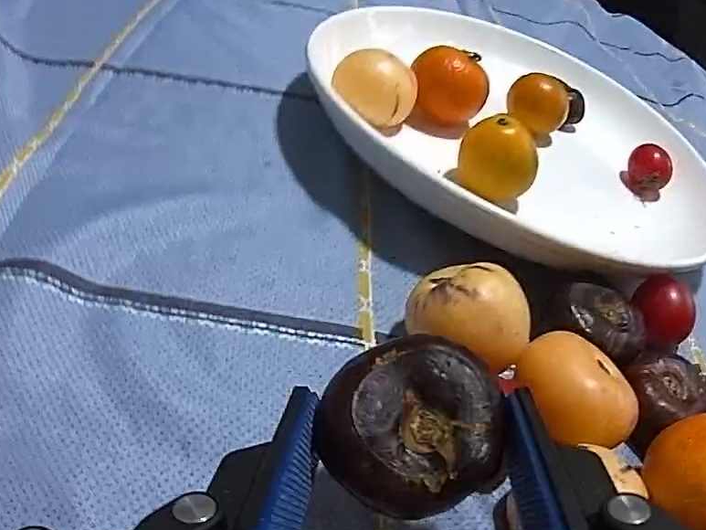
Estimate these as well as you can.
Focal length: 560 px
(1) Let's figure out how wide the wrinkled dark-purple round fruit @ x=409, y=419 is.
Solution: 4.1 centimeters.
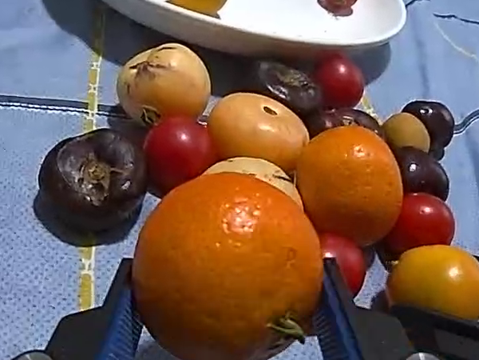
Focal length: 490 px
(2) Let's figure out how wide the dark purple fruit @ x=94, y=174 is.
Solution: 4.0 centimeters.
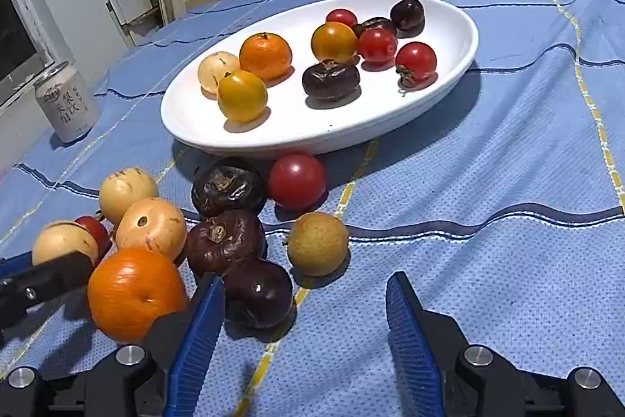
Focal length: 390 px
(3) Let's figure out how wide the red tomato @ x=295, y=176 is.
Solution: 3.0 centimeters.
